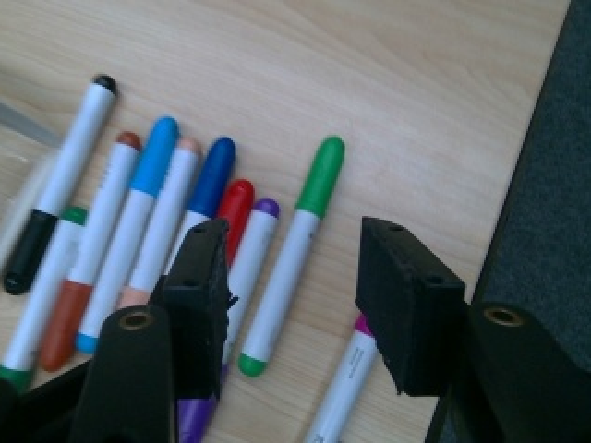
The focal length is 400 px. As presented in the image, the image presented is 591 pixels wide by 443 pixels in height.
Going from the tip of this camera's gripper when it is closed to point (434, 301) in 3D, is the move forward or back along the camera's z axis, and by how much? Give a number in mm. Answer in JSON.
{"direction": "back", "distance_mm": 39}

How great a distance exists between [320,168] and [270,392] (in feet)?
0.403

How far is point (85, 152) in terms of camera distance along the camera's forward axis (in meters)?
0.222

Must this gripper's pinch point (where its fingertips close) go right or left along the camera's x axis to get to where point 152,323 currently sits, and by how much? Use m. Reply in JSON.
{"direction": "left", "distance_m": 0.023}

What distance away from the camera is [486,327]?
6.9 cm

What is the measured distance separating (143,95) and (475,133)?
0.664ft

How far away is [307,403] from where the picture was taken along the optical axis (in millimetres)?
212

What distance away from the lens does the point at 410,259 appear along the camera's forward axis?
82 millimetres

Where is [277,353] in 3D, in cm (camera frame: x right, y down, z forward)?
(-1.0, 7.1, 21.6)

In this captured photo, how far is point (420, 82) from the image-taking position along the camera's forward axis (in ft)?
0.828

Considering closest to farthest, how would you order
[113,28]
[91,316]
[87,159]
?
[91,316] → [87,159] → [113,28]

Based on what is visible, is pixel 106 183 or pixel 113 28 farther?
pixel 113 28

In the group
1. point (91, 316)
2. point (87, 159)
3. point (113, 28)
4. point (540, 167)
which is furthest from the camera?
point (540, 167)

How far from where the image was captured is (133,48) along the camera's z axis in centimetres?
24.8

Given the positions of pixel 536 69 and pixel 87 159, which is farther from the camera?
pixel 536 69

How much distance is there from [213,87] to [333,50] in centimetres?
7.9

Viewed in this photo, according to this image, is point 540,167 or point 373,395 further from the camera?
point 540,167

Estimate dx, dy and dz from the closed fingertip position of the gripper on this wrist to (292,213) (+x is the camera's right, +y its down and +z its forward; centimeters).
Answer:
(-0.1, -1.1, 11.9)

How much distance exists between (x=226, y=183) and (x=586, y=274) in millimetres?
956

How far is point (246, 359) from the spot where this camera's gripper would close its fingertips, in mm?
112

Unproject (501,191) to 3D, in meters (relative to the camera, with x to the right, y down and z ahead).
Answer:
(0.117, -0.017, 0.240)

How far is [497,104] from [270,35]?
14.5 centimetres

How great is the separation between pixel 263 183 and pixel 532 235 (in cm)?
87.0

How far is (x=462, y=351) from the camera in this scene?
0.073 meters

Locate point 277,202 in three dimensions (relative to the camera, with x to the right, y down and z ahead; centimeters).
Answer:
(-1.1, -1.1, 23.2)

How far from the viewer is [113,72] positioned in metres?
0.244

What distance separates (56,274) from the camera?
8.02 inches
